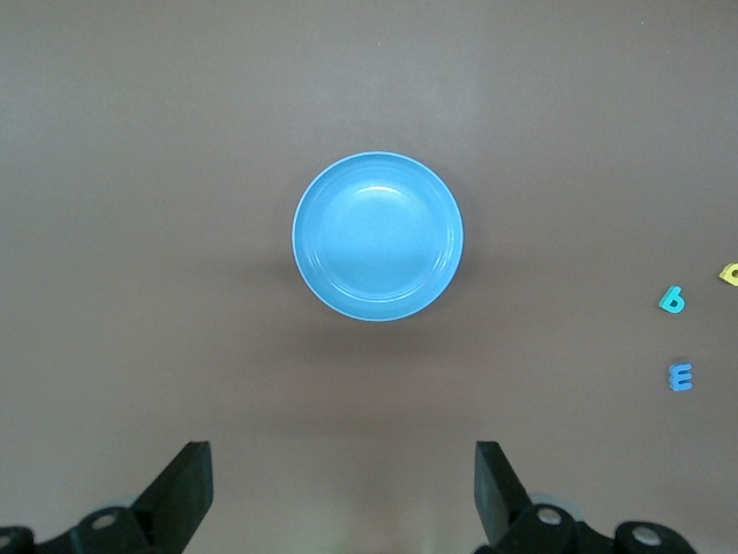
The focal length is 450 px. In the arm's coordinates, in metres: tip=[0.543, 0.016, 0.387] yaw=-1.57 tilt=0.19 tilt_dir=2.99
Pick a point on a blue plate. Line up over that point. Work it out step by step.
Blue plate: at (379, 237)
Spot straight below the gripper: (372, 246)
Error right in the image ≈ 0.008 m
Error up in the image ≈ 0.011 m
Image right, in the arm's axes = (cos(yaw), sin(yaw)) = (cos(-1.57), sin(-1.57)) = (0.001, -1.000)
Image up, in the arm's axes = (-sin(yaw), cos(yaw)) = (1.000, 0.001)
Move = error right × image right + error up × image up = 0.008 × (0.001, -1.000) + 0.011 × (1.000, 0.001) = (0.011, -0.008) m
Target = tip + move = (0.543, 0.016) + (0.011, -0.008) = (0.554, 0.008) m
Length of the move = √(0.011² + (-0.008)²) = 0.014 m
Lined up already (within 0.02 m)? 0.014 < 0.02, so yes
